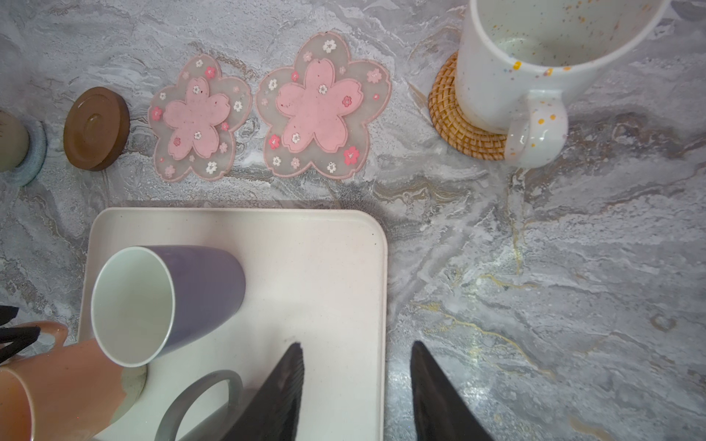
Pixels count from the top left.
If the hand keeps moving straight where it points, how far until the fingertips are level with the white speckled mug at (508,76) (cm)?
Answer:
9.2 centimetres
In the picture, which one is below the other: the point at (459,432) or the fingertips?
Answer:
The point at (459,432)
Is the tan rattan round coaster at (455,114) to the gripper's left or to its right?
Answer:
Right
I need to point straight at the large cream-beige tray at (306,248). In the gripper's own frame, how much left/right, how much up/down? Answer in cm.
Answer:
Left by 4.7 centimetres, down by 5.6 centimetres
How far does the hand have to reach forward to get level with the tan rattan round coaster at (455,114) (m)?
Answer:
0.179 metres
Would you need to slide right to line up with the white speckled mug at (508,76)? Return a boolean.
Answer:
True
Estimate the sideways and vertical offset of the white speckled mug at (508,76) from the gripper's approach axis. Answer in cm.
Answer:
Right by 8.7 centimetres, up by 9.0 centimetres
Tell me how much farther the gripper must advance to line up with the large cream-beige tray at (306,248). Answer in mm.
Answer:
151 millimetres
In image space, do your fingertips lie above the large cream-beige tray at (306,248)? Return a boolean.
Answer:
False
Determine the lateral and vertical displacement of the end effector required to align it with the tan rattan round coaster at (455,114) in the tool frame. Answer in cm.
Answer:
Right by 9.4 centimetres, up by 6.2 centimetres
